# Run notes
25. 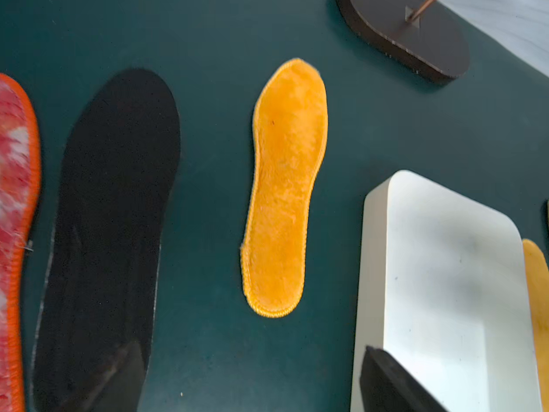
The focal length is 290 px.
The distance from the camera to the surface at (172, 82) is 25.2 centimetres.
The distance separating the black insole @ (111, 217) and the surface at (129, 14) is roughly 17.5 centimetres.
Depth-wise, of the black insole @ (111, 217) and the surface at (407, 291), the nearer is the black insole @ (111, 217).
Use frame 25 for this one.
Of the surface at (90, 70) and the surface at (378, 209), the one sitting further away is the surface at (378, 209).
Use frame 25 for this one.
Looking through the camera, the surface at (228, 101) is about 27.1 centimetres away.
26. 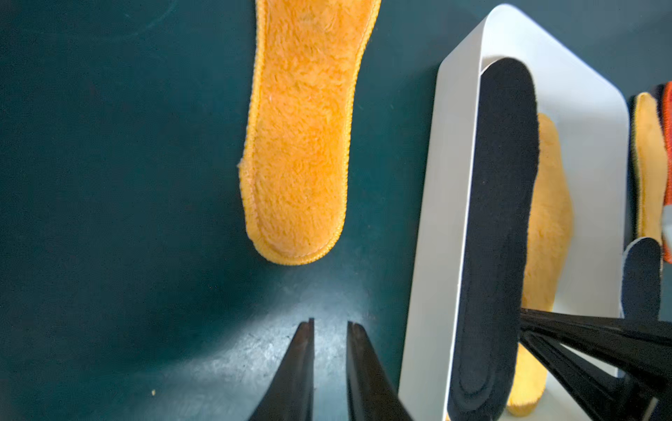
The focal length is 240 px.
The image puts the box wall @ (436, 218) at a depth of 14.5 centimetres.
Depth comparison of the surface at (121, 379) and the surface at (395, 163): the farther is the surface at (395, 163).
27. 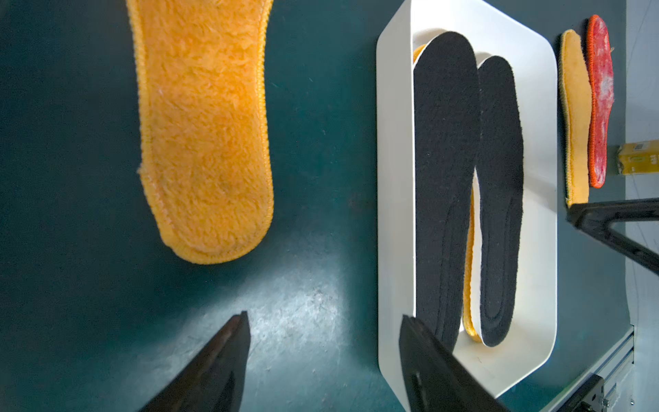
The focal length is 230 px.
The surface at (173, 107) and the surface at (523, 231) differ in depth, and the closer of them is the surface at (173, 107).
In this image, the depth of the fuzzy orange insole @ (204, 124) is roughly 11.2 centimetres.
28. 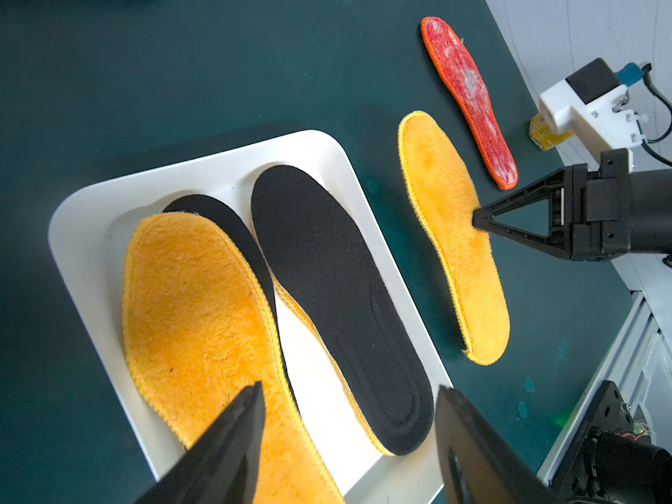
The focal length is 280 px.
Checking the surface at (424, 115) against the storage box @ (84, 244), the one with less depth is the storage box @ (84, 244).
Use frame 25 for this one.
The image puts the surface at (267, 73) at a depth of 29.8 centimetres.
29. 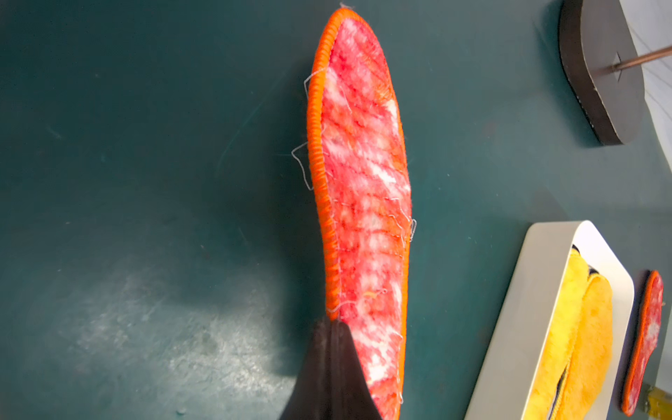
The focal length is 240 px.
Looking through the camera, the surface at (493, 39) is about 21.0 centimetres away.
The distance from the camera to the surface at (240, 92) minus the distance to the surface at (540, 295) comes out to -9.3 centimetres.
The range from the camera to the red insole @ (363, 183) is 11.3 centimetres.
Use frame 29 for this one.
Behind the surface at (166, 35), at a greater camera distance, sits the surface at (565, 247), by 10.6 centimetres.
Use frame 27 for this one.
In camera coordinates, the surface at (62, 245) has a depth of 9.5 centimetres.
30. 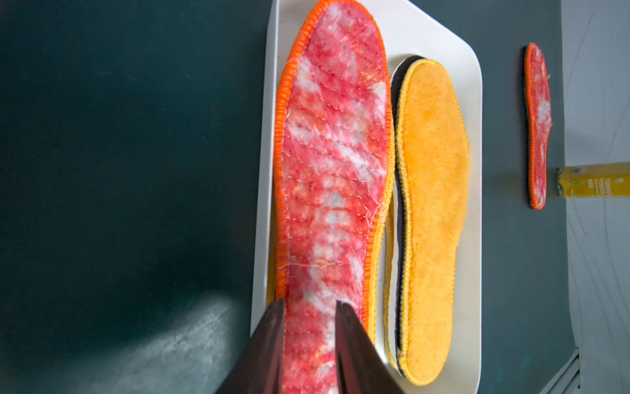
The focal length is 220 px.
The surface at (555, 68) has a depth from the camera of 40.2 centimetres.
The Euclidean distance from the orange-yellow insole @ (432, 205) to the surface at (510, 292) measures 24.3 centimetres.
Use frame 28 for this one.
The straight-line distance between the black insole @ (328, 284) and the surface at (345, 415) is 9.8 centimetres.
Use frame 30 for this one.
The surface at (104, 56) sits 9.9 centimetres from the camera.
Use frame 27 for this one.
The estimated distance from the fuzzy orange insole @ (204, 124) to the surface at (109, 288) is 8.1 centimetres.
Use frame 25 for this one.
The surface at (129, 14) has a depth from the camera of 25.0 centimetres.
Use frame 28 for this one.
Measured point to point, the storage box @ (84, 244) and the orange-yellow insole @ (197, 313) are 7.0 centimetres apart.
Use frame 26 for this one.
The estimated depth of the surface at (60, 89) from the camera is 9.5 centimetres.
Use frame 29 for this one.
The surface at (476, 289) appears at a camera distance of 21.7 centimetres.
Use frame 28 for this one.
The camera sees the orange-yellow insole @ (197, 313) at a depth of 17.7 centimetres.
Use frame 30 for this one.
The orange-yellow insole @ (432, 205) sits 16.5 centimetres from the camera.
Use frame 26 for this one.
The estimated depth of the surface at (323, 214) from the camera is 13.2 centimetres.
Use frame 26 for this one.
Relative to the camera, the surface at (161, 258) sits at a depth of 10.7 centimetres.
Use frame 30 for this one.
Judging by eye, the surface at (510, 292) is 29.1 centimetres from the camera.
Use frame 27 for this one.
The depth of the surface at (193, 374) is 6.4 centimetres.
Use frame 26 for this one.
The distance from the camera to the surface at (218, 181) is 11.6 centimetres.
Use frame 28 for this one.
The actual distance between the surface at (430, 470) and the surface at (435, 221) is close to 18.3 centimetres.
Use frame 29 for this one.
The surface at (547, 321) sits 20.4 centimetres from the camera.
